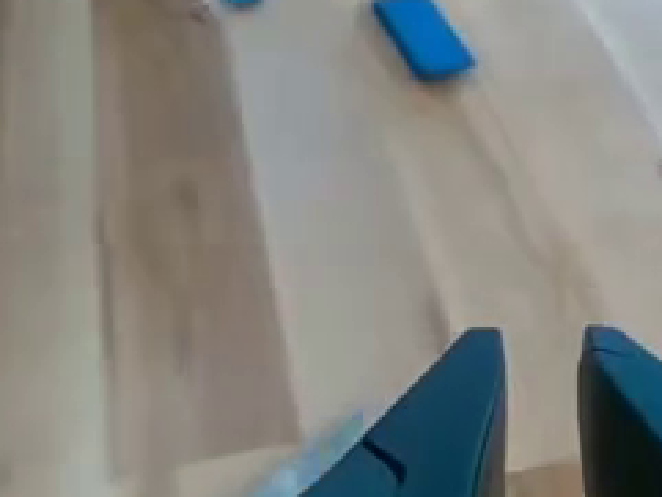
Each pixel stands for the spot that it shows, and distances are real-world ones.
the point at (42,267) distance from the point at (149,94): 2.8 inches
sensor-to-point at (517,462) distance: 8.4 inches
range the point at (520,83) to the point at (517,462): 5.6 inches
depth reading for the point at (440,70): 11.8 inches
